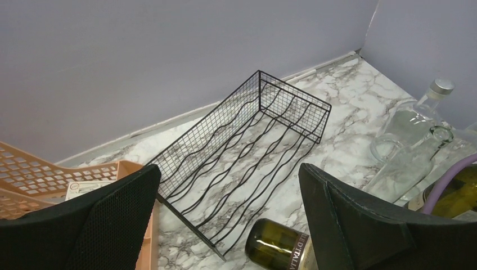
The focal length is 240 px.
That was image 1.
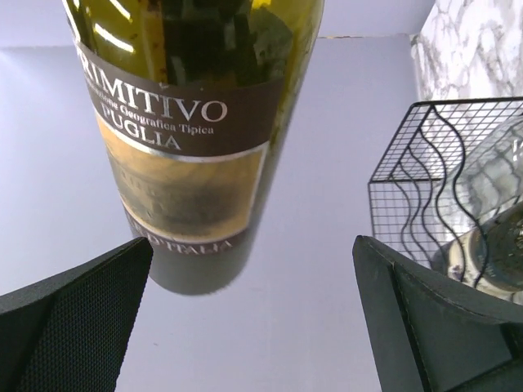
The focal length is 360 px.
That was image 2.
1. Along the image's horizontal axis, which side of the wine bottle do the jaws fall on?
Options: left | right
left
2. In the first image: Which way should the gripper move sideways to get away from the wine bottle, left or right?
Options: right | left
left
